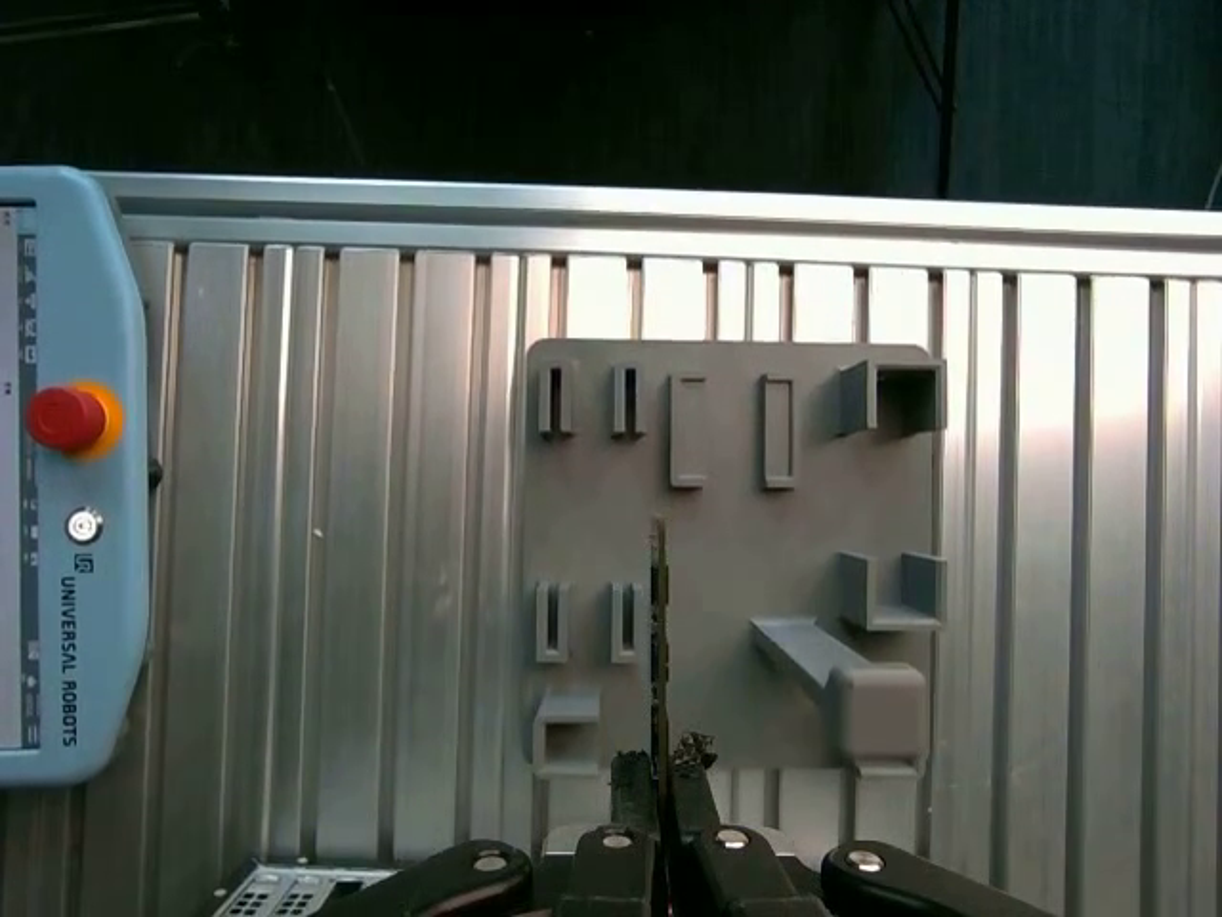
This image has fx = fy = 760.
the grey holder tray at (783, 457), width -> 20.0 centimetres
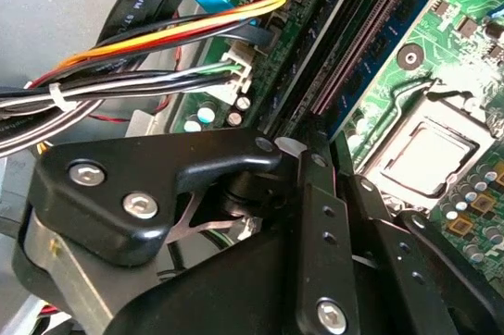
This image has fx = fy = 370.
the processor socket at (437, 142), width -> 5.5 centimetres
